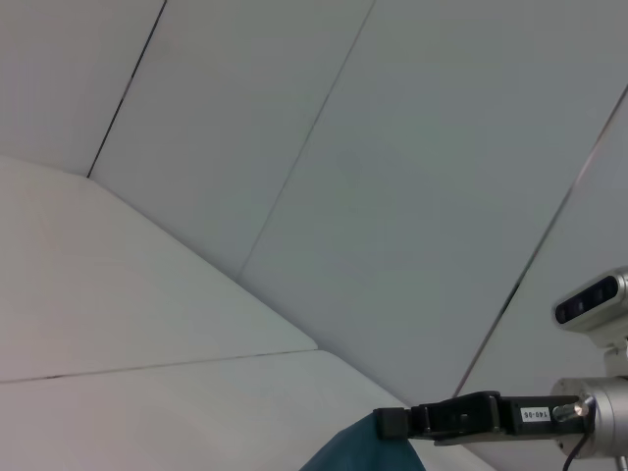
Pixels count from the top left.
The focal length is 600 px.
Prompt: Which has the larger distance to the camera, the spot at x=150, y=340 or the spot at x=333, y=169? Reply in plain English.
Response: Between the spot at x=150, y=340 and the spot at x=333, y=169, the greater distance from the camera belongs to the spot at x=333, y=169.

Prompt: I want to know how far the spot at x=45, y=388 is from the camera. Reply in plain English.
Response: From where the picture was taken, the spot at x=45, y=388 is about 43.9 centimeters away.

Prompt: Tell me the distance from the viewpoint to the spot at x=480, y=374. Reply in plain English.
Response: The spot at x=480, y=374 lies at roughly 77.4 centimeters from the camera.

